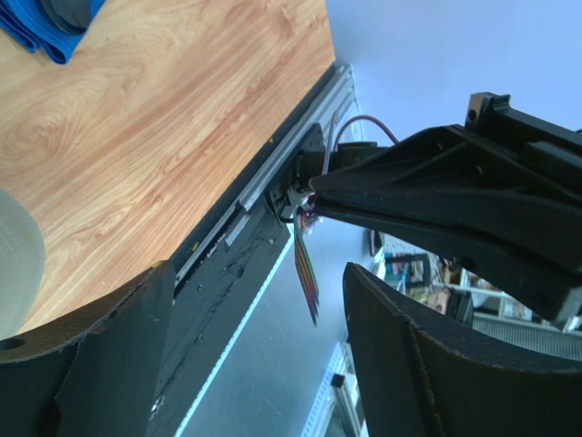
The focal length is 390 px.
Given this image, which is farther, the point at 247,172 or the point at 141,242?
the point at 247,172

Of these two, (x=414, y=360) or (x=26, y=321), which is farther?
(x=26, y=321)

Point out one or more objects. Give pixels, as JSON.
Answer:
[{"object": "tines", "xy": [308, 281]}]

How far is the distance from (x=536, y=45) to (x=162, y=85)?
618 mm

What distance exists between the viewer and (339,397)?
2.864ft

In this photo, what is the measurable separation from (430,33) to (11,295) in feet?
2.401

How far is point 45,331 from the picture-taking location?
7.8 centimetres

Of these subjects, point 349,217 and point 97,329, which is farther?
point 349,217

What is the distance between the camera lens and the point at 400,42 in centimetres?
73.3

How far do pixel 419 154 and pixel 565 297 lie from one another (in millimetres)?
95

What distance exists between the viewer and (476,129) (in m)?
0.211

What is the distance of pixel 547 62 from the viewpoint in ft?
2.240

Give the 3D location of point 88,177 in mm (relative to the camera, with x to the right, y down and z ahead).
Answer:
(-163, -33, 305)

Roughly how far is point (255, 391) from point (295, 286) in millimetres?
175

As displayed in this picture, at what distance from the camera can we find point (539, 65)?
68.9cm

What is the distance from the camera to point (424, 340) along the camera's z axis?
8.1 centimetres

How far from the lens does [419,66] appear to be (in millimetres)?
753

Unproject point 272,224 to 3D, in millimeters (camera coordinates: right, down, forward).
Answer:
(-28, 8, 569)
